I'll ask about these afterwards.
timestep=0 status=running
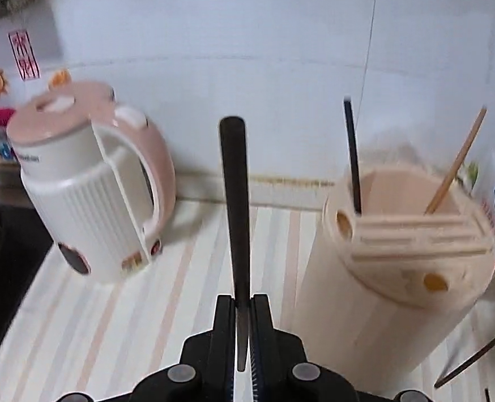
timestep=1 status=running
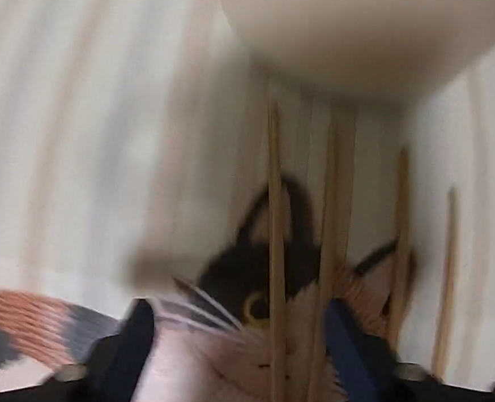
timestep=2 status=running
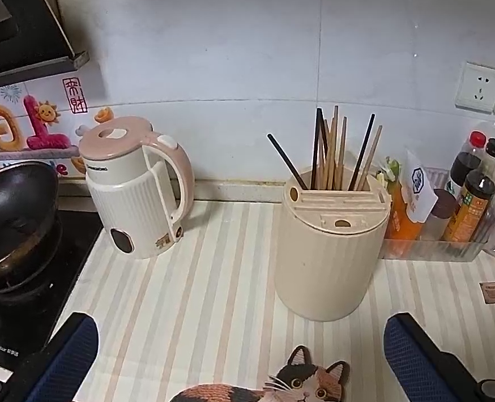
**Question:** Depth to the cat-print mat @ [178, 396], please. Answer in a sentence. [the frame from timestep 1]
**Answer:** The distance between the lens and the cat-print mat @ [178, 396] is 0.150 m.

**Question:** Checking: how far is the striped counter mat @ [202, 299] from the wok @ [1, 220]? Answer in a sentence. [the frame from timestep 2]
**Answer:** From the striped counter mat @ [202, 299] to the wok @ [1, 220] it is 0.497 m.

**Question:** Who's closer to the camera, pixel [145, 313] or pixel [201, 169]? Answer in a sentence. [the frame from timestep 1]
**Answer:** Of pixel [145, 313] and pixel [201, 169], the camera is closer to pixel [145, 313].

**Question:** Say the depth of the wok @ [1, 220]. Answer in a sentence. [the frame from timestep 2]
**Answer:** From the lens, the wok @ [1, 220] is about 0.637 m away.

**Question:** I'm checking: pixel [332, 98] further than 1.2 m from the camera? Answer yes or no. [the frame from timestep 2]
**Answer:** no

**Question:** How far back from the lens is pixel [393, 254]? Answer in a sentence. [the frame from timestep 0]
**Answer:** The camera depth at pixel [393, 254] is 0.220 m.

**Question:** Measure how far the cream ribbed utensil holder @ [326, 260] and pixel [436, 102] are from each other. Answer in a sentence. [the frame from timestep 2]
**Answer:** As the crow flies, the cream ribbed utensil holder @ [326, 260] to pixel [436, 102] is 0.382 m.

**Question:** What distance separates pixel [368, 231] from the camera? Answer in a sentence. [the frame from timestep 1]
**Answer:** Judging by eye, pixel [368, 231] is 0.168 m from the camera.

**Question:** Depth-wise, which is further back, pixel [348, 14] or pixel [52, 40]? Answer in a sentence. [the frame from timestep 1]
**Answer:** Ranking pixel [348, 14] and pixel [52, 40] by depth, the farther comes out as pixel [52, 40].

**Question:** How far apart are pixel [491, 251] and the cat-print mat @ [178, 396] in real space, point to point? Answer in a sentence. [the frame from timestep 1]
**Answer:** Measured point to point, pixel [491, 251] and the cat-print mat @ [178, 396] are 0.198 m apart.

